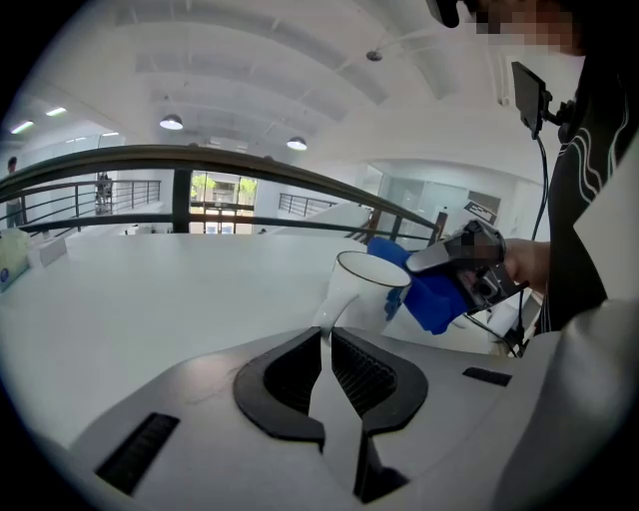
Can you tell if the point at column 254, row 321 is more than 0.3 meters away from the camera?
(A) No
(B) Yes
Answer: (A) No
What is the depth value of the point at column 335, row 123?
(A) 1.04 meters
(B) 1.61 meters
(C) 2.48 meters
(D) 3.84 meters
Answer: (D) 3.84 meters
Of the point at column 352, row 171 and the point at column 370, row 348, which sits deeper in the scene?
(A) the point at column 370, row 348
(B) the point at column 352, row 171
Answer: (B) the point at column 352, row 171
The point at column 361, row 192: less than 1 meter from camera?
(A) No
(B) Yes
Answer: (B) Yes
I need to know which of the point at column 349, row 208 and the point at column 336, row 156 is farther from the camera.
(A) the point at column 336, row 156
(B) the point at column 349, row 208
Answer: (A) the point at column 336, row 156
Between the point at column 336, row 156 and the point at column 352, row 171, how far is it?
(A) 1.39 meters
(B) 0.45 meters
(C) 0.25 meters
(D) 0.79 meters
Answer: (D) 0.79 meters
